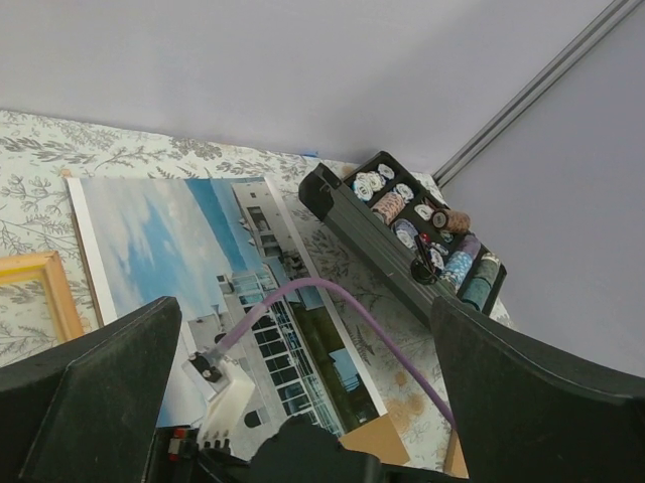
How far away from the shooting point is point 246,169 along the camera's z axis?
0.693m

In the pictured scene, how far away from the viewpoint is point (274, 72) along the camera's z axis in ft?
2.041

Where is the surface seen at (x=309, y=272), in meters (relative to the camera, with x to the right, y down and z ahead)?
(-0.019, 0.045, 0.633)

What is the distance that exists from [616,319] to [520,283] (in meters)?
0.179

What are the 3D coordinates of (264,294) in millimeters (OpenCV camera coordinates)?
(-76, 69, 567)

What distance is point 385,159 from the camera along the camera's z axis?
83.4cm

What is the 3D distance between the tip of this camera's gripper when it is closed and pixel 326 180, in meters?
0.350

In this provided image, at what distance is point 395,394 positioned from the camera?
1.936 feet

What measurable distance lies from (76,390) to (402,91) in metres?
0.750

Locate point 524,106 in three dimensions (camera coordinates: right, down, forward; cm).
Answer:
(40.3, -27.1, 87.1)

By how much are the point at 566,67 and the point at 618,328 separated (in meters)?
0.482

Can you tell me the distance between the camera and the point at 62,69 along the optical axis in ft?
1.673

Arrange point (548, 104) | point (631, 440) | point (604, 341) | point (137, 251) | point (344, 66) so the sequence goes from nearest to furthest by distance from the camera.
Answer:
point (631, 440) → point (137, 251) → point (344, 66) → point (604, 341) → point (548, 104)

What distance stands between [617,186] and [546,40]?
28.3 cm

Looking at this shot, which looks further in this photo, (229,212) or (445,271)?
(445,271)

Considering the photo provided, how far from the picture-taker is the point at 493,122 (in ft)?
3.011

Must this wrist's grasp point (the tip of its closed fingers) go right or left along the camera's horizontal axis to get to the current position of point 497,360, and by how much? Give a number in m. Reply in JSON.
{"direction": "right", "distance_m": 0.045}

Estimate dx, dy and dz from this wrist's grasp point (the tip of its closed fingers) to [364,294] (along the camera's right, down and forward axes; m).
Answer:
(0.069, 0.061, 0.519)

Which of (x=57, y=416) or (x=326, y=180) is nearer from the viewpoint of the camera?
(x=57, y=416)

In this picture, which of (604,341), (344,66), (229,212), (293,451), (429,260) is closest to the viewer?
(293,451)

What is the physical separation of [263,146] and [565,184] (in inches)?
22.46

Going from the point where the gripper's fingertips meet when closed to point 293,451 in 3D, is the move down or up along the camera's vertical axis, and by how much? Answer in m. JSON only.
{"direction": "down", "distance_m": 0.092}

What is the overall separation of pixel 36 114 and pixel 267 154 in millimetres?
338

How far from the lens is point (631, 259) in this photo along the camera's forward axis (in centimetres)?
74.4

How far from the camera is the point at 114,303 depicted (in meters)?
0.459

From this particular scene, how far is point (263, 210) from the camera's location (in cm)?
65.5

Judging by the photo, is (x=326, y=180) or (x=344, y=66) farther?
(x=344, y=66)
